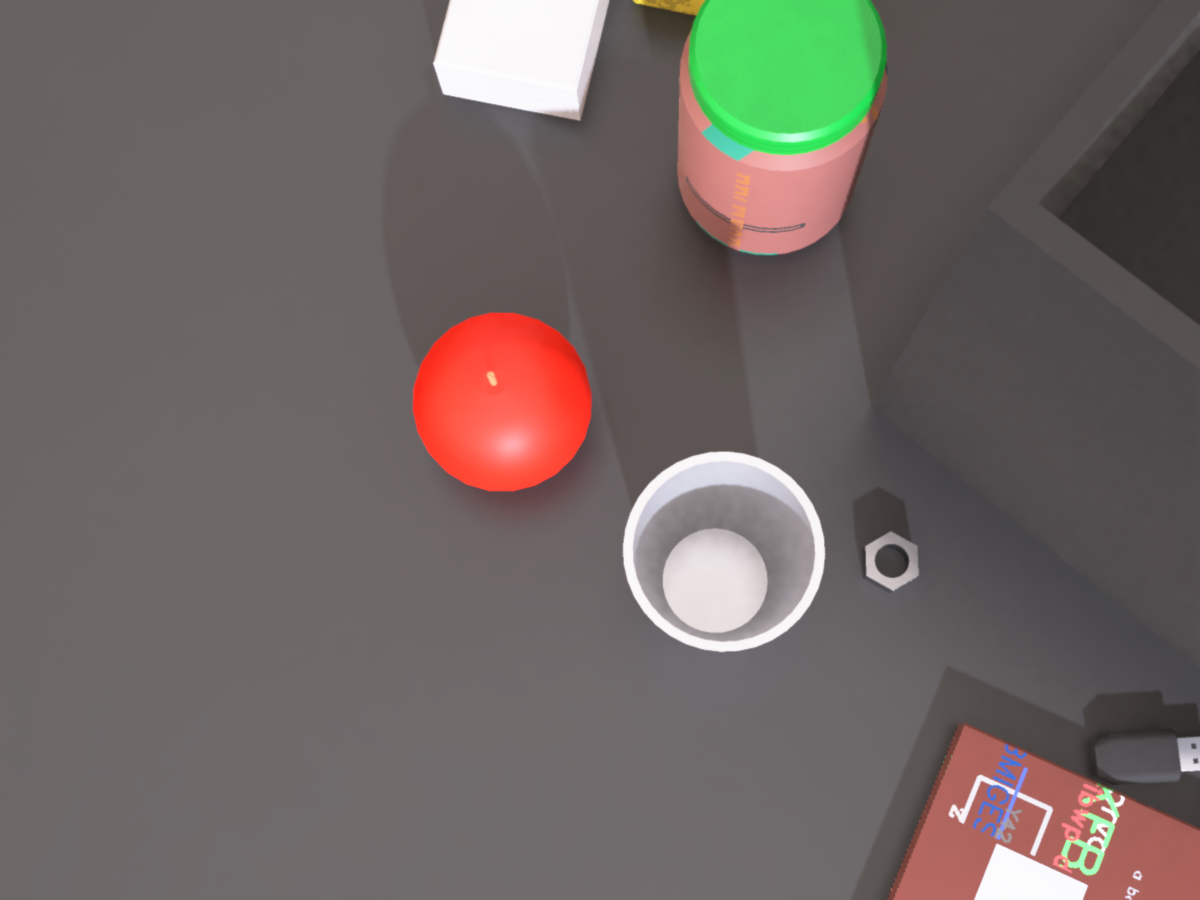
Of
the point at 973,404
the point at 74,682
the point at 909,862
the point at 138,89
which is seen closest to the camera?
the point at 973,404

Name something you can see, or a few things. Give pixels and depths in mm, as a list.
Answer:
- jar (777,117): 502 mm

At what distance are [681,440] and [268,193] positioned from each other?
196 mm

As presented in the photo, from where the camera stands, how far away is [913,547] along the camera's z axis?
1.892 feet

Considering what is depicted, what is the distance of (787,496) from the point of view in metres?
0.51

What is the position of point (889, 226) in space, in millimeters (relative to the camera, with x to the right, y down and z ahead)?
(115, -89, 612)

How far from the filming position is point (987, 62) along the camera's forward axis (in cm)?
62.4

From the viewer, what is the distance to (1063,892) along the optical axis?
0.55 meters

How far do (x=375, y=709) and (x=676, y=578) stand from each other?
0.12 meters

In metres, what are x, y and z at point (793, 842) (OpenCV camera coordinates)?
(0.071, 0.144, 0.568)

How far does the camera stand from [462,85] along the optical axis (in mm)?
617

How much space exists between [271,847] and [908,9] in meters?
0.41

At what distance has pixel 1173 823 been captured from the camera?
0.55 m

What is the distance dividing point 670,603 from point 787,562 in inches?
2.29

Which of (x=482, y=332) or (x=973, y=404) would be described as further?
(x=482, y=332)

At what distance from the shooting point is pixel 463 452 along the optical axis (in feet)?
1.80

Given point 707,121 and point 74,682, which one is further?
point 74,682

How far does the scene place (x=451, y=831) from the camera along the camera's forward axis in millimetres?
573
